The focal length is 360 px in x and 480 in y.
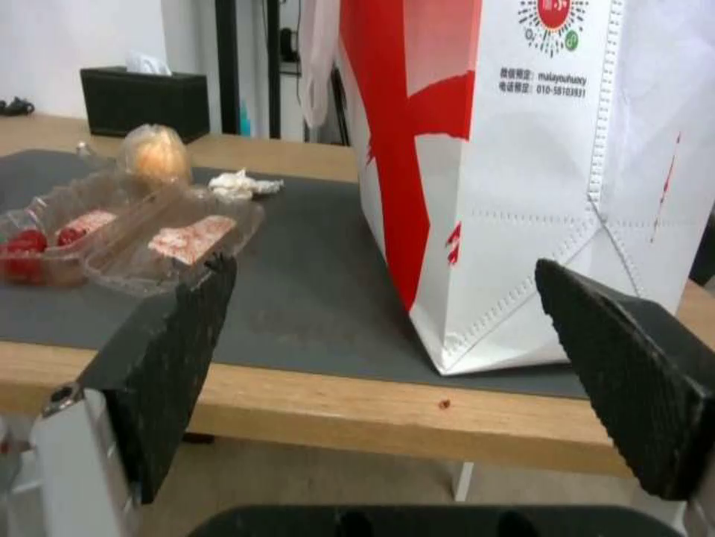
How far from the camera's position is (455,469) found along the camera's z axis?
3.967ft

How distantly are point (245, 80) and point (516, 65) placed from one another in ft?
3.590

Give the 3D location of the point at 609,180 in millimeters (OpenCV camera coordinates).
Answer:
(175, -48, 254)

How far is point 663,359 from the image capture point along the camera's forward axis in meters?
0.077

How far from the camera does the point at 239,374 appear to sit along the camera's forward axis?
26.8cm

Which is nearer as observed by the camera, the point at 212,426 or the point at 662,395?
the point at 662,395

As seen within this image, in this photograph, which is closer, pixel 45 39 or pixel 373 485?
pixel 45 39

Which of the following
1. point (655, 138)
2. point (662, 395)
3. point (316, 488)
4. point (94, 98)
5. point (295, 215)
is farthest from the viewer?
point (316, 488)

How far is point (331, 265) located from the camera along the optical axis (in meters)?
0.401

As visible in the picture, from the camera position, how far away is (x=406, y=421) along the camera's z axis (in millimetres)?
248

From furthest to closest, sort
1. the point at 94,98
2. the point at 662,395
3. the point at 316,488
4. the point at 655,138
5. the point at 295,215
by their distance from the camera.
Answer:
the point at 316,488 > the point at 94,98 > the point at 295,215 > the point at 655,138 > the point at 662,395

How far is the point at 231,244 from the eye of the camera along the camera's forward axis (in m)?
0.417

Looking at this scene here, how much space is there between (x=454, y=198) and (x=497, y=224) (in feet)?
0.114

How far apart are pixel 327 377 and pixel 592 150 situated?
22.1 cm

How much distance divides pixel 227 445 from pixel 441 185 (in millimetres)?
1189

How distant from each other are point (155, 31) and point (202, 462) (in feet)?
3.059

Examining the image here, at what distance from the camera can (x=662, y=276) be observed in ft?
0.938

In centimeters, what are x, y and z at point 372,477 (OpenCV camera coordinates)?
(4.1, 50.6, 119.2)

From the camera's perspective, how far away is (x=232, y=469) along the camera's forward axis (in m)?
1.155

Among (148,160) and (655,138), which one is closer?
(655,138)

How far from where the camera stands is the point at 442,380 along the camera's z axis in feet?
0.919

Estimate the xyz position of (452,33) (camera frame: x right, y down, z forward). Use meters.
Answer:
(0.058, -0.112, 0.226)

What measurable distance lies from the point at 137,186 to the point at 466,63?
475 millimetres
